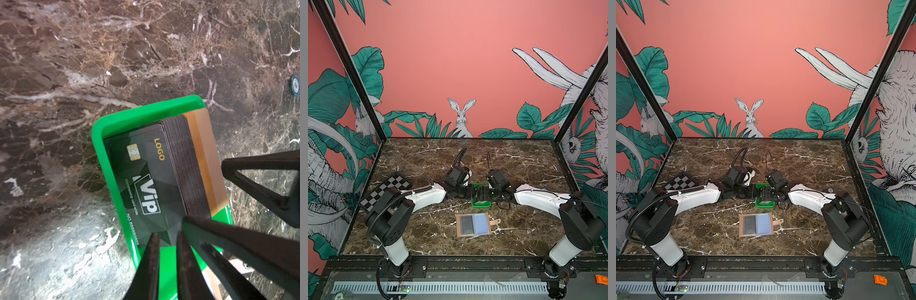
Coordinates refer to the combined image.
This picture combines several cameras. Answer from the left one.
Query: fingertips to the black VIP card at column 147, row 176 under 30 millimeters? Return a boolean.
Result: False
